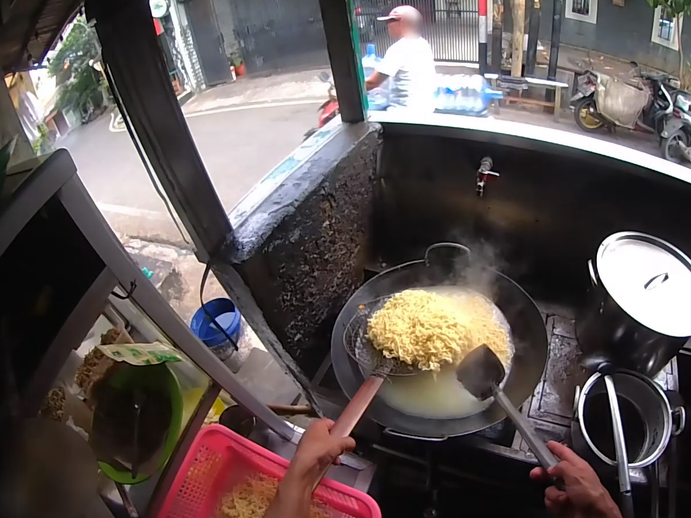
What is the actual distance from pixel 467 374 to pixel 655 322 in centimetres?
42.9

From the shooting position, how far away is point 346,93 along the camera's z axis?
87.2cm

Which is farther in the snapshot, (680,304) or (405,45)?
(405,45)

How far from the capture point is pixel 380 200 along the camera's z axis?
0.986 meters

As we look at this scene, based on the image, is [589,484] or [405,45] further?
[405,45]

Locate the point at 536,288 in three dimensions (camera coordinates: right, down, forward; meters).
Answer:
(0.496, 0.069, 0.822)

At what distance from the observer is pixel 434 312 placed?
76.4 cm

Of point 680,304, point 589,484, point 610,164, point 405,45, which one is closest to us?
point 589,484

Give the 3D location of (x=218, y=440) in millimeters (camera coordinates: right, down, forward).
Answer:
(-268, 348, 605)

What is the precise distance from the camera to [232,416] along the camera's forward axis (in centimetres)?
74.8

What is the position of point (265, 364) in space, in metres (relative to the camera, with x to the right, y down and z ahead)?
(-0.443, 0.556, 1.823)

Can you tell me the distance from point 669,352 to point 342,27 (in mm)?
1119

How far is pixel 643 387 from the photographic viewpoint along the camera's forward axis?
48.4cm

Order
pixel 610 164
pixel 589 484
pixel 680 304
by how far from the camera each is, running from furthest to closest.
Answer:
pixel 610 164
pixel 680 304
pixel 589 484

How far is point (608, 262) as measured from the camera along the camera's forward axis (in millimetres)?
618

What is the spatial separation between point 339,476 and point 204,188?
0.615 m

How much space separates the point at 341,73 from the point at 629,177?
89.0 centimetres

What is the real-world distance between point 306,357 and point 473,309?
1.379 feet

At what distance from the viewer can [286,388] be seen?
165.4 cm

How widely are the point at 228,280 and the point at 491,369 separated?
0.558 m

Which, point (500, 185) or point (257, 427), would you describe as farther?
point (500, 185)

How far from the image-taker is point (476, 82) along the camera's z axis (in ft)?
6.333

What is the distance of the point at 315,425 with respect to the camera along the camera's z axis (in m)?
0.530
